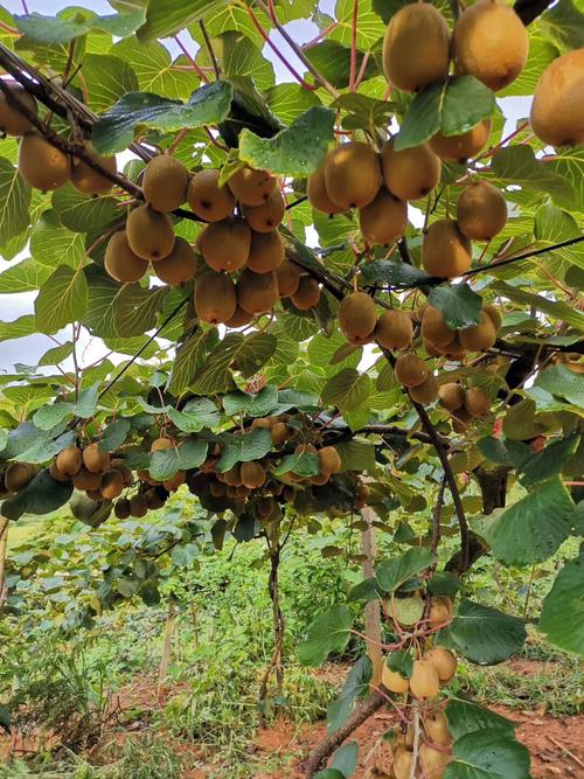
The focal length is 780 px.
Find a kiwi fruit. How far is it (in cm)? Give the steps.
Position in the image: (352, 174)
Edges: (348, 208), (354, 141)
Span in pixels = √((354 − 348)² + (208 − 141)²) = 67 px
Actual span ≈ 6.0 cm
Depth = focal length × actual span / span in pixels = 780 × 6.0 / 67 = 69.9 cm
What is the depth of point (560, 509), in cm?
79.2
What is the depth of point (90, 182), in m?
0.756
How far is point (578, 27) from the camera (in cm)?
65.5
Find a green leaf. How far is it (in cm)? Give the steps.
Position in the image: (159, 115)
Edges: (92, 132), (231, 96)
Span in pixels = √((231 − 92)² + (132 − 96)²) = 144 px
Actual span ≈ 12.6 cm
Depth = focal length × actual span / span in pixels = 780 × 12.6 / 144 = 68.2 cm
